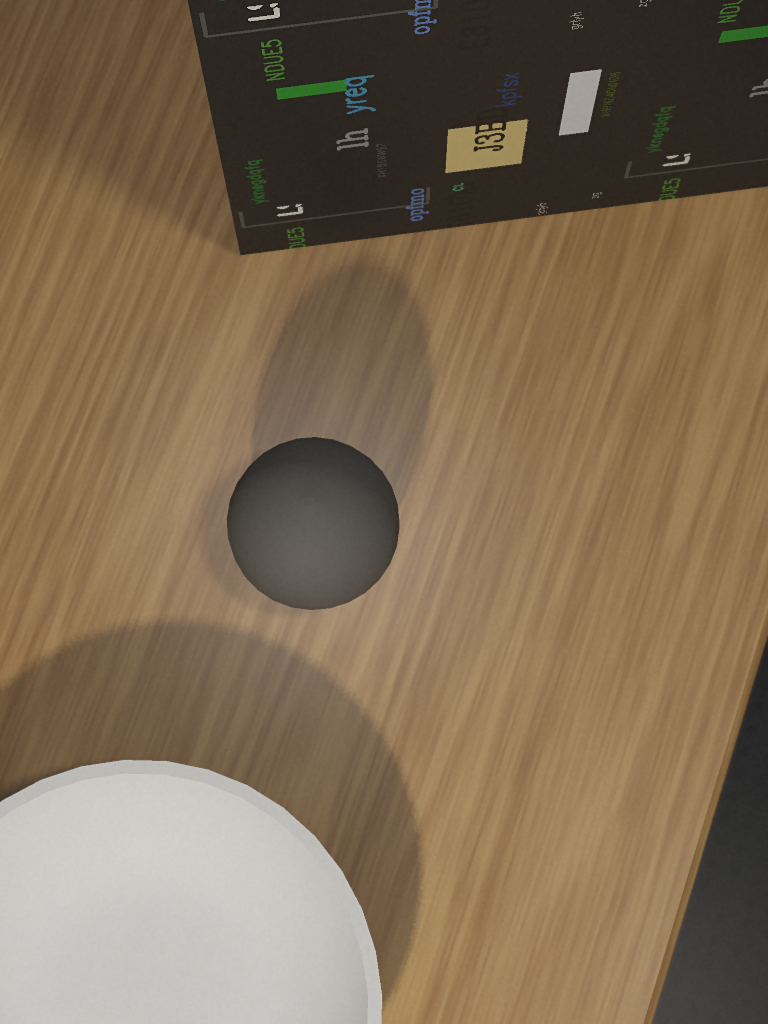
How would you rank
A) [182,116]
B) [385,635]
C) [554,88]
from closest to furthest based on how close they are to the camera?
1. [554,88]
2. [385,635]
3. [182,116]

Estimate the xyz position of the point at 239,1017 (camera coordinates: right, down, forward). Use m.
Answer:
(-0.032, 0.113, 0.427)

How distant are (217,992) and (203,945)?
11 mm

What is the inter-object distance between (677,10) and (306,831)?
19.0cm

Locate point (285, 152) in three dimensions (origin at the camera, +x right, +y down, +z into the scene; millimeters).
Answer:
(-22, -80, 423)

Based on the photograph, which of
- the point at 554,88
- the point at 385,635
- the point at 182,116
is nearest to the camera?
the point at 554,88

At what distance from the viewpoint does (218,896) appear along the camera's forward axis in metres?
0.433

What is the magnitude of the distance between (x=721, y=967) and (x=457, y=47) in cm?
98.6

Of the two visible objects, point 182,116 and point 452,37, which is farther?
point 182,116

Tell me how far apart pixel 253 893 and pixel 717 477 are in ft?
0.488

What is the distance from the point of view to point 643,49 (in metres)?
0.399

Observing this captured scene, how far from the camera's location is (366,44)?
0.380m

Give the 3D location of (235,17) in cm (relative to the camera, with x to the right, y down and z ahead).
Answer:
(-2.8, -9.4, 36.3)

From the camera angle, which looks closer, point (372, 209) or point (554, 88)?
point (554, 88)

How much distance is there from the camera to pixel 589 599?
1.490 ft

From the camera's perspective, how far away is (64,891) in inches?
17.01

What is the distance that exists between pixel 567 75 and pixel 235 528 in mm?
123

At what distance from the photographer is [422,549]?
458mm

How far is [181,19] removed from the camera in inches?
19.42

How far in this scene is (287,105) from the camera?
40.1 centimetres

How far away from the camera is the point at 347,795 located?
443 millimetres

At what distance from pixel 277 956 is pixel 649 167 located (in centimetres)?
20.5
